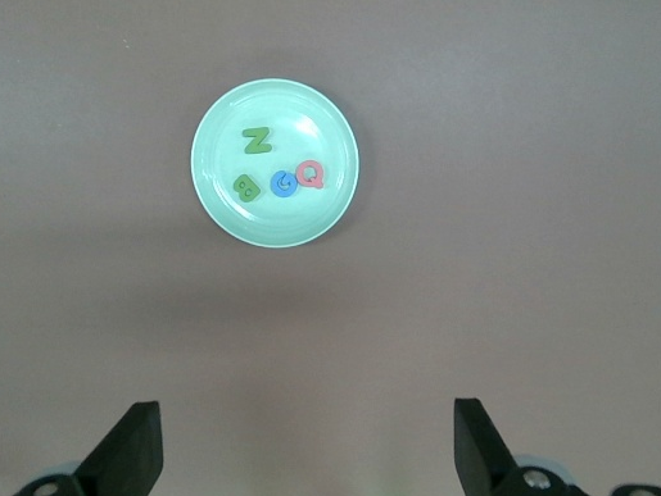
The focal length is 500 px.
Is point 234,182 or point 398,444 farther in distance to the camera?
point 398,444

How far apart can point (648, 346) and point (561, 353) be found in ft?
0.370

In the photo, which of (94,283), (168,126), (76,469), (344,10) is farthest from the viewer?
(94,283)

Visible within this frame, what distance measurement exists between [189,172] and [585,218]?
49.4cm

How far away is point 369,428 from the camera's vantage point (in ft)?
2.220

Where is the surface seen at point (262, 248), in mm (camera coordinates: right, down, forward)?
(-86, 0, 630)

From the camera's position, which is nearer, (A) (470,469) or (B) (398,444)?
(A) (470,469)

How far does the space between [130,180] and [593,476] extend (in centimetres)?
72.9

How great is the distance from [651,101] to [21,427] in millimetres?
921

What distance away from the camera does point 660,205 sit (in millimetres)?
597

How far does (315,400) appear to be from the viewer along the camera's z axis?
0.671 m

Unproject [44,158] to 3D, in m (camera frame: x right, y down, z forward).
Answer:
(-0.357, -0.112, 0.618)

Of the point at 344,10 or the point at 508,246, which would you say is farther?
the point at 508,246

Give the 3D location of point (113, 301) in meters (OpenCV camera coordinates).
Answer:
(-0.283, 0.070, 0.654)

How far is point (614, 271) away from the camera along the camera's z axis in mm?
617

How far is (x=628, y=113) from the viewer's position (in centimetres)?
57.6

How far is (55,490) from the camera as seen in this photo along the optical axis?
0.106m

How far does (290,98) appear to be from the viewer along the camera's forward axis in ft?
1.911

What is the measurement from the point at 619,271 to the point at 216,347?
52.6 cm

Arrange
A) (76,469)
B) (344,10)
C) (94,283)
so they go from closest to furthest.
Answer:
(76,469) < (344,10) < (94,283)

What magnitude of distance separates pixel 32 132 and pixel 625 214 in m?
0.740

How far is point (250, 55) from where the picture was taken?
0.582 m

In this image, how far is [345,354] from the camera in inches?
25.80
